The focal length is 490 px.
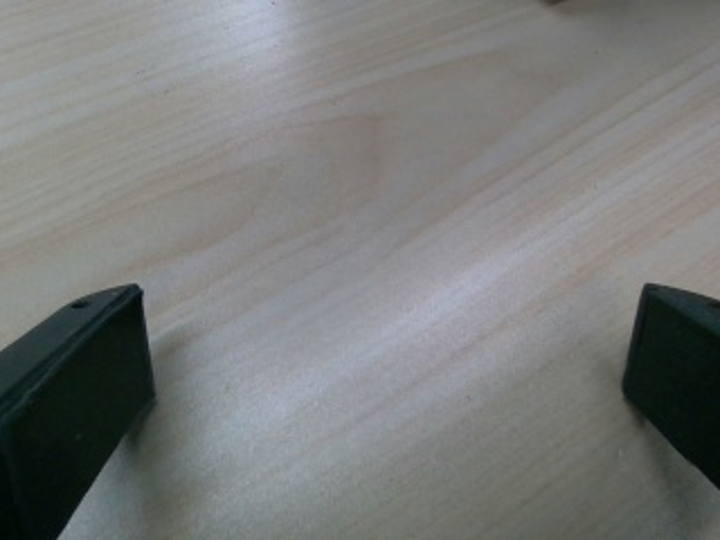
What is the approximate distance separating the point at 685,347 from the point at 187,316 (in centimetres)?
9.0

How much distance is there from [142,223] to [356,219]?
0.164ft

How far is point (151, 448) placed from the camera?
0.092 meters

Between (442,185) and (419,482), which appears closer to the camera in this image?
(419,482)

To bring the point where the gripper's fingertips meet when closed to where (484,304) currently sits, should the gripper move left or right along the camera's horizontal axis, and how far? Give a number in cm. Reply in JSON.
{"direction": "right", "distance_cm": 2.3}

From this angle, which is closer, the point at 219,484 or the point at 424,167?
the point at 219,484

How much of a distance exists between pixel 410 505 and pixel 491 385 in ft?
0.094

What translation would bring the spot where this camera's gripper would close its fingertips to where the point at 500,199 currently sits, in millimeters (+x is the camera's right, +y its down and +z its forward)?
(30, -25, 6)

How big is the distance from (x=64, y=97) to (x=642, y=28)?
16.9 centimetres

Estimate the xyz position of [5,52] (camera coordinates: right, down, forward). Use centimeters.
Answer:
(-10.2, -6.3, 13.5)

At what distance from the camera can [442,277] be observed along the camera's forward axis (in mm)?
111

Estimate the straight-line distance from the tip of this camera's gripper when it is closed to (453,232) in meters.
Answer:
0.024

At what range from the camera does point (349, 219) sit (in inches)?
4.56

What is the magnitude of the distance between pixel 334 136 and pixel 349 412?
0.229 ft

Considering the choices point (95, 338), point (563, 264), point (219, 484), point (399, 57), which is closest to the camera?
point (95, 338)

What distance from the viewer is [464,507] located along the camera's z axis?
9.1 centimetres

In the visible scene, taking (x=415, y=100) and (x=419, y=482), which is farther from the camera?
(x=415, y=100)

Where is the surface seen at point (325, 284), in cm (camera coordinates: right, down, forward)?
(-0.8, 0.3, 10.9)

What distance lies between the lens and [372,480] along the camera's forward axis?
0.302 ft

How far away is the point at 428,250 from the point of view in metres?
0.114

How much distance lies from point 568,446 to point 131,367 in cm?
8.2

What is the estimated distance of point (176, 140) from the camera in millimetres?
123

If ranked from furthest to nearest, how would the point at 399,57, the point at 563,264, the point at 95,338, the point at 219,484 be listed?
the point at 399,57
the point at 563,264
the point at 219,484
the point at 95,338

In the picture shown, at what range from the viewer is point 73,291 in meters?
0.104

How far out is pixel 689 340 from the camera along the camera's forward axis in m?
0.073

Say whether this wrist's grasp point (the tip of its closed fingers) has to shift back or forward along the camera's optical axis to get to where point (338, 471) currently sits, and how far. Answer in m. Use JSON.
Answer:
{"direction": "back", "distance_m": 0.021}

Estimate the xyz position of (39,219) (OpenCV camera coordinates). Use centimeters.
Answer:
(-7.5, -1.2, 11.1)
